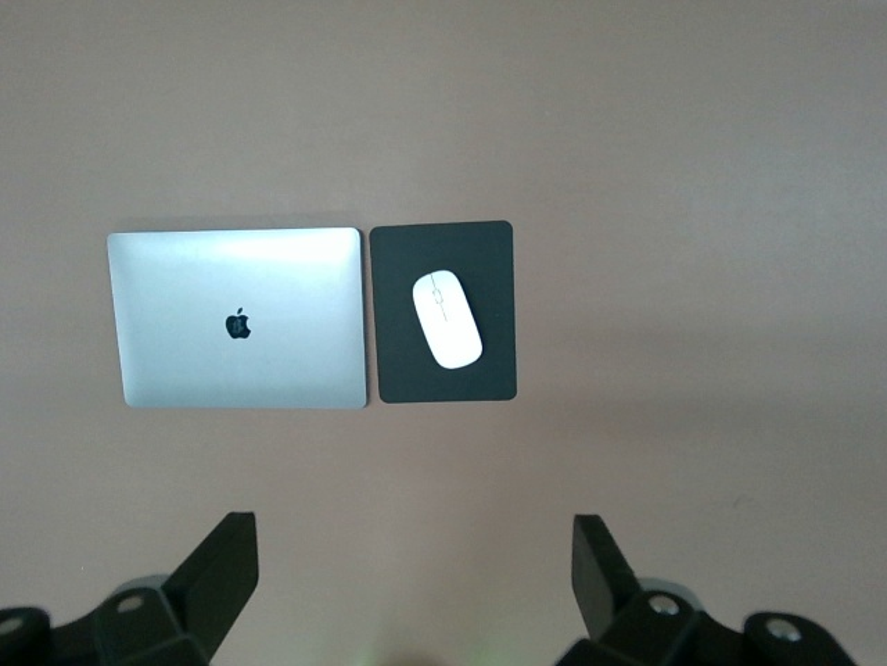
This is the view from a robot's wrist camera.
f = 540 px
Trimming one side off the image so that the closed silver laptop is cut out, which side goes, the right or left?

Left.

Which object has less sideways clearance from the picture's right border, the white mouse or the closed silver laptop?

The white mouse.

